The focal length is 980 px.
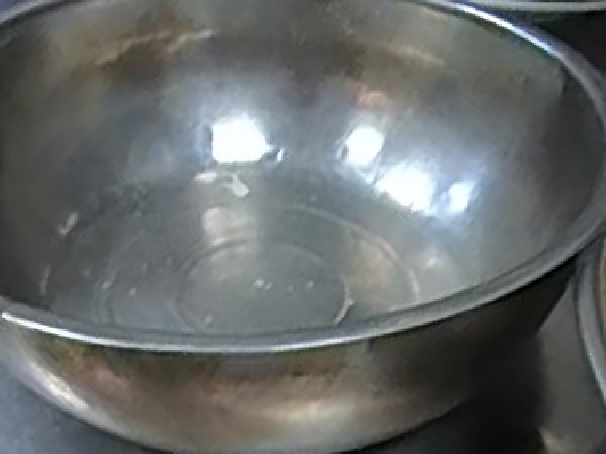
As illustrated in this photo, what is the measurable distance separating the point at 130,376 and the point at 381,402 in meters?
0.083

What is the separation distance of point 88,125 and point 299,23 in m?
0.126

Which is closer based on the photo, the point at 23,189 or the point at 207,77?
the point at 23,189

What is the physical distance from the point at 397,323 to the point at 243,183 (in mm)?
245

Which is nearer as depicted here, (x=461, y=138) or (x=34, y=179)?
(x=34, y=179)

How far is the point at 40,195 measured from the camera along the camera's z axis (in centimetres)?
45.8

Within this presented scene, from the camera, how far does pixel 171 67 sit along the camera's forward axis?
1.636ft

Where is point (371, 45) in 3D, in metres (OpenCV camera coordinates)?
(0.037, -0.097, 0.517)

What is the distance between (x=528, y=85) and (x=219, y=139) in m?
0.161

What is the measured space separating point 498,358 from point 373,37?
21.7cm

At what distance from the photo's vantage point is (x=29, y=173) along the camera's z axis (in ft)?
1.494

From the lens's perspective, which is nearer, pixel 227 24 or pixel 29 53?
pixel 29 53

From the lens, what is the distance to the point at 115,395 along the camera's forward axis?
0.316 m

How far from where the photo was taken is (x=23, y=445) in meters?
0.382

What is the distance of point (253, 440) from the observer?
330mm

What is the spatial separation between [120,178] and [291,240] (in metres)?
0.092

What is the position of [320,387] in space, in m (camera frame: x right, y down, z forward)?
(0.005, 0.050, 0.308)

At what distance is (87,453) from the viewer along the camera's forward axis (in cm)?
38.0

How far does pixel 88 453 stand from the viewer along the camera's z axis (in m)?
0.380

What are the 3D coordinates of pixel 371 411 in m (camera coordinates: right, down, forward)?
(0.023, 0.061, 0.332)

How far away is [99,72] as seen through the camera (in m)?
0.477
